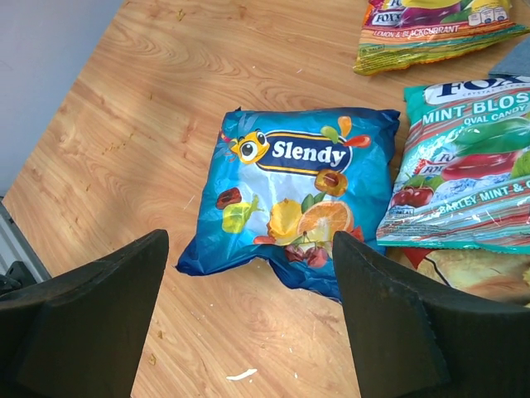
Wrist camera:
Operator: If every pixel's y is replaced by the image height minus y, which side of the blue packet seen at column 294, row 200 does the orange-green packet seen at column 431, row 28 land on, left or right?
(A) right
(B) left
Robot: A
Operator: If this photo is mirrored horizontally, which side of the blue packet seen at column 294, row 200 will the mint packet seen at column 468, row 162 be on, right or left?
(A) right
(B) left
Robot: B
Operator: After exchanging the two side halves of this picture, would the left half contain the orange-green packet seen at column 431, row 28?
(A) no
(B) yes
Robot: B
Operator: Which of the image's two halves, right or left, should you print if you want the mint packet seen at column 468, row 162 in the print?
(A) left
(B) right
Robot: B
